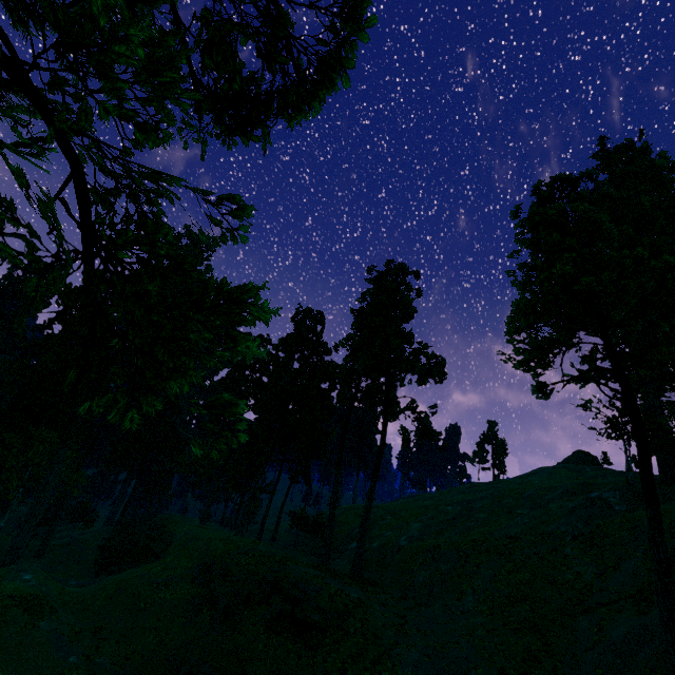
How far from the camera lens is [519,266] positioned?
20.2m

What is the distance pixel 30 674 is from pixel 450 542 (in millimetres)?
31740

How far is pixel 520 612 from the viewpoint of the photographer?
21.5 meters

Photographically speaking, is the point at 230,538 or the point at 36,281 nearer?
the point at 36,281

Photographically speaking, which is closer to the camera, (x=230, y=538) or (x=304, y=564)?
(x=304, y=564)

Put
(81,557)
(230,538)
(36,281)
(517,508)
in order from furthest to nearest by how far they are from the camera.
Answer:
(81,557)
(517,508)
(230,538)
(36,281)

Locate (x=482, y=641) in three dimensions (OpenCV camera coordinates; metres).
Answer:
(8.62, 18.09, 20.06)

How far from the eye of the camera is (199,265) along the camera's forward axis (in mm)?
63344

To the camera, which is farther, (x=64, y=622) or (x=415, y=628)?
(x=64, y=622)

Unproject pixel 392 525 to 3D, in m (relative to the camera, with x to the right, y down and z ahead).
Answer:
(7.09, 24.09, 43.19)

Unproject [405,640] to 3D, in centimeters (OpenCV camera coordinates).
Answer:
(440, 1963, 2184)

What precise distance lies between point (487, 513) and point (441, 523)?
568 cm

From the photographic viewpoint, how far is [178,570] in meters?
31.0

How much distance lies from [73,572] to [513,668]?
5570 centimetres

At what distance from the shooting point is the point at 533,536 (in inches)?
1188

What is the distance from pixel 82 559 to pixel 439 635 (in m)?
56.1

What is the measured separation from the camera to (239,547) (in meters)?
32.5

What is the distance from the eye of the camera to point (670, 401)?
512 inches

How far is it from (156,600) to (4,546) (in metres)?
40.5

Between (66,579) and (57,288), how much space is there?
59.3 m

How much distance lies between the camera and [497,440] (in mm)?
65438

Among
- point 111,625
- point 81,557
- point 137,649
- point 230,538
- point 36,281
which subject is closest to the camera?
point 36,281

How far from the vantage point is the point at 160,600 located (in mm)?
27641
